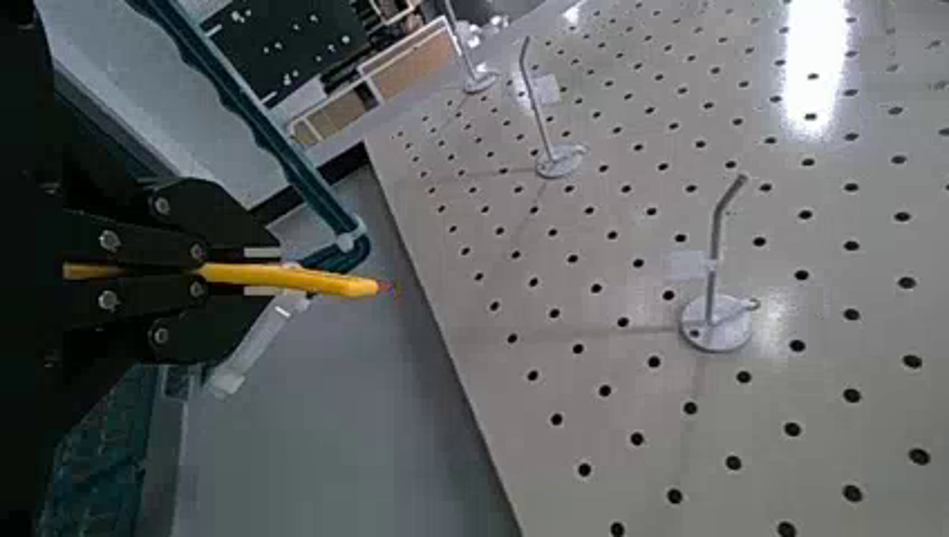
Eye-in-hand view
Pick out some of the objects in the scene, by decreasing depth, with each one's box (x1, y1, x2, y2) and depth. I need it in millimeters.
white metal hook stand: [443, 0, 499, 94], 486 mm
white metal hook stand: [519, 36, 586, 179], 364 mm
white metal hook stand: [680, 175, 761, 354], 242 mm

